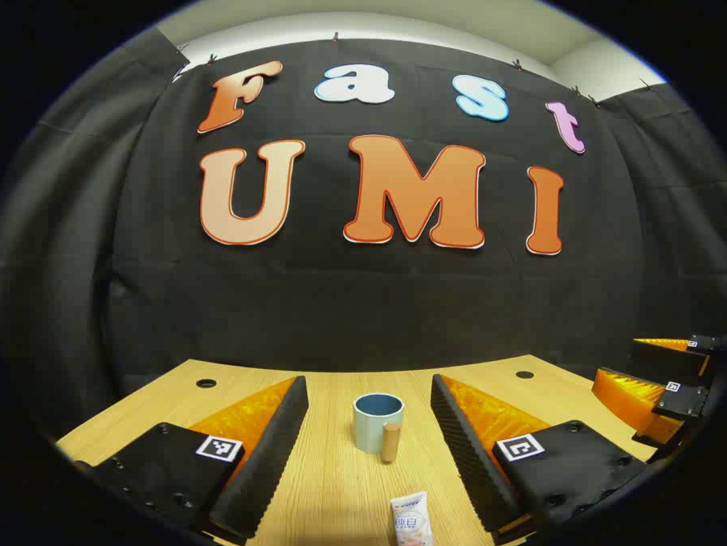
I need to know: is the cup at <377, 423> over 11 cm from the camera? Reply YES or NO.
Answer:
YES
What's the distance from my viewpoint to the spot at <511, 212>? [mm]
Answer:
576 mm
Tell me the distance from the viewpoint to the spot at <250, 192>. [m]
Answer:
0.535 m
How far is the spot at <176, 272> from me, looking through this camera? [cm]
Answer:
55.3 cm
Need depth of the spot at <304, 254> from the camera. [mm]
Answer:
570 mm
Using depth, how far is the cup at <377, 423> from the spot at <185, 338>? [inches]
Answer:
23.7 in
